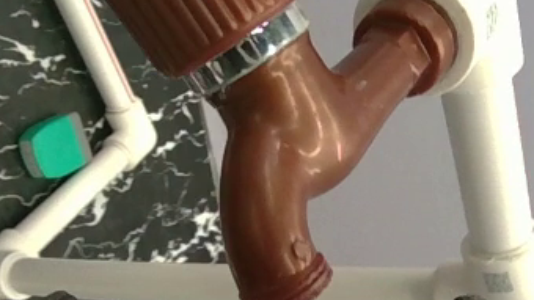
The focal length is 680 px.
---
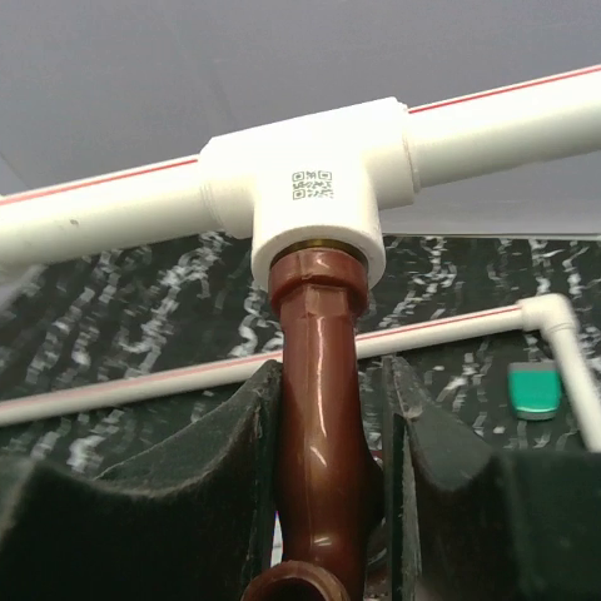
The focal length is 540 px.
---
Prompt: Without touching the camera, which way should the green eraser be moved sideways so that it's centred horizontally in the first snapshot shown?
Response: right

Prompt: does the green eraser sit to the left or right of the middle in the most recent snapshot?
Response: right

